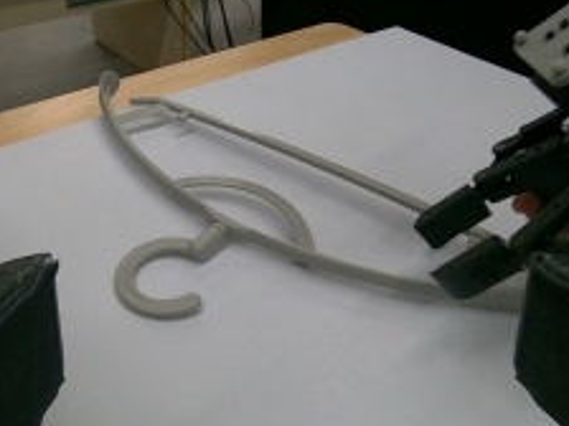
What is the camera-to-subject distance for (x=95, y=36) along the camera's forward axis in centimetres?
211.3

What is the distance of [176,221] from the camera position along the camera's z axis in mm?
374

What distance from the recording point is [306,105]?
21.23 inches

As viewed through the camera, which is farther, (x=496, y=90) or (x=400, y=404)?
(x=496, y=90)

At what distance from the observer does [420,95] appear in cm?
58.1

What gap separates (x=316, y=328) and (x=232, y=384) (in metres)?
0.062

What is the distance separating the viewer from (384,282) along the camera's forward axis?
0.337m

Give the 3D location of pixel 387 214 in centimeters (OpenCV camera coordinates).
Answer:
(7.3, 0.2, 40.8)

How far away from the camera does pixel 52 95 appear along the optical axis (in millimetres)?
1724

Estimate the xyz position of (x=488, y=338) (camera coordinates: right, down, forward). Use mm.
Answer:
(116, 72, 323)

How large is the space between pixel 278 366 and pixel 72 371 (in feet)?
0.351

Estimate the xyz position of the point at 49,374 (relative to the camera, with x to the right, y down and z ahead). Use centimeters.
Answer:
(-4.0, 2.7, 8.8)

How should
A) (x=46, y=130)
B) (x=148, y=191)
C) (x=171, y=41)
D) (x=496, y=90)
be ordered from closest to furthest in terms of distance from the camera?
(x=148, y=191)
(x=46, y=130)
(x=496, y=90)
(x=171, y=41)

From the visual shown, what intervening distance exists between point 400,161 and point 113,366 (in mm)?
296

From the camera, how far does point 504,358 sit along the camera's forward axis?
0.311 m

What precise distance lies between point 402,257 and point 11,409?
0.320m

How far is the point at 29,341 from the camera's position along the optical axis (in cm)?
7.9

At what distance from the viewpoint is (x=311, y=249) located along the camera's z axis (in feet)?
1.164

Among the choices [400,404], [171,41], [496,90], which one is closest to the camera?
[400,404]

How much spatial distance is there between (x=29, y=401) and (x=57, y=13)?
159.6cm

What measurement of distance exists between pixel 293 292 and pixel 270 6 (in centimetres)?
135.1

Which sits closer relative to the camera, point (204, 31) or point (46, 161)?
point (46, 161)
